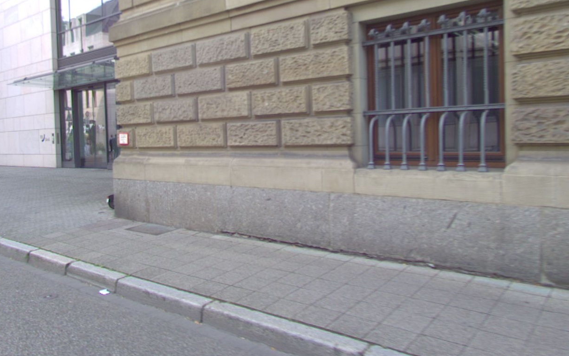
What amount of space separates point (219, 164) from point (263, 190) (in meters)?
0.84

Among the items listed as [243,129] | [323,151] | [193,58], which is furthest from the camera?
[193,58]

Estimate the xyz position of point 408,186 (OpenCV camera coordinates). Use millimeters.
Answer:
(1255, 81, 4970)

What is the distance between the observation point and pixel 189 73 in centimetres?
668

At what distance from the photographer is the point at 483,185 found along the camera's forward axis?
4.57m

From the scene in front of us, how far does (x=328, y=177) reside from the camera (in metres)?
5.47

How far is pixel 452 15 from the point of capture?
4.81 m

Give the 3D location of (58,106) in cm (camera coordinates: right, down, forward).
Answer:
(-987, -301, 1915)

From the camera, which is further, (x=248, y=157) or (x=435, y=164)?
(x=248, y=157)

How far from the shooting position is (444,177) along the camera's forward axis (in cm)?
476

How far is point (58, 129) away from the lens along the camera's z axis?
62.9ft

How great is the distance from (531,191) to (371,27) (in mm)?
2420

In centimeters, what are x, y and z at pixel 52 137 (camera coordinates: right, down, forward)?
(-1017, -169, 1929)

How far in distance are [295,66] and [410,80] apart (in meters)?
1.32

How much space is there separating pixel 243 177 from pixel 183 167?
3.93 ft

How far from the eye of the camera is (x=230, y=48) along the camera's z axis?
6.21m

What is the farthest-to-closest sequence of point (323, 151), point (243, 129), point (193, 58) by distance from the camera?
point (193, 58)
point (243, 129)
point (323, 151)

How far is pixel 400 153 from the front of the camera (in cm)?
532

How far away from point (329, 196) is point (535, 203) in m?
2.01

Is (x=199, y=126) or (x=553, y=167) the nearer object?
(x=553, y=167)

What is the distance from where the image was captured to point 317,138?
5617 mm

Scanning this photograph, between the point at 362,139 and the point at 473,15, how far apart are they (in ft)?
5.37

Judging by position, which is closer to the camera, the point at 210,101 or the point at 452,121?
the point at 452,121
